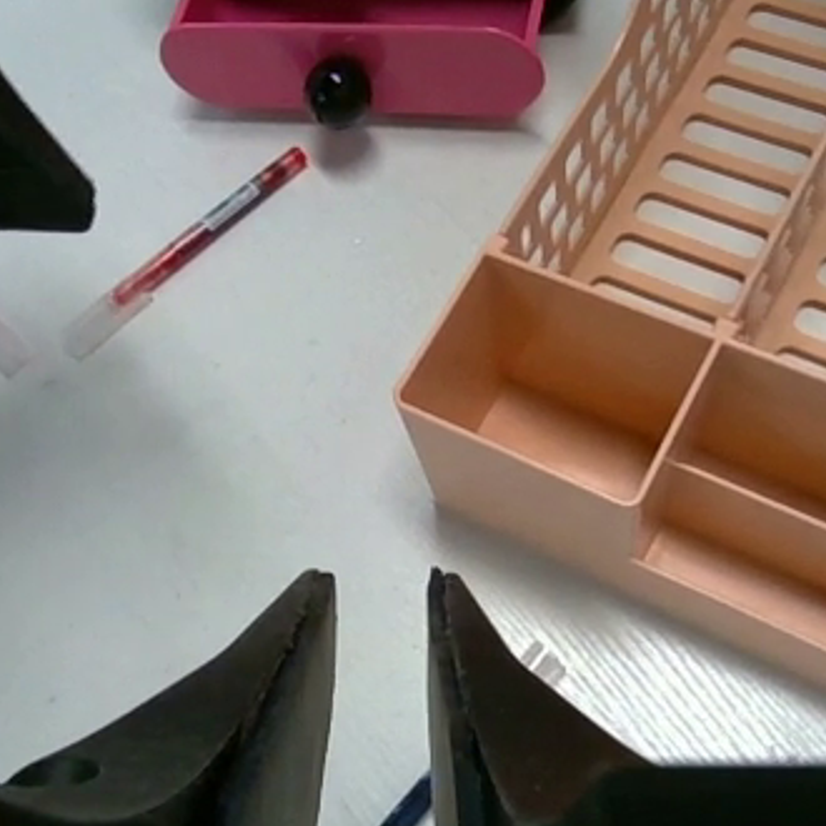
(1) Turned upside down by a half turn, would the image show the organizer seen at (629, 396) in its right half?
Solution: No.
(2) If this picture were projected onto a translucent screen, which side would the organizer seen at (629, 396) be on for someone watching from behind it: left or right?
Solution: Left.
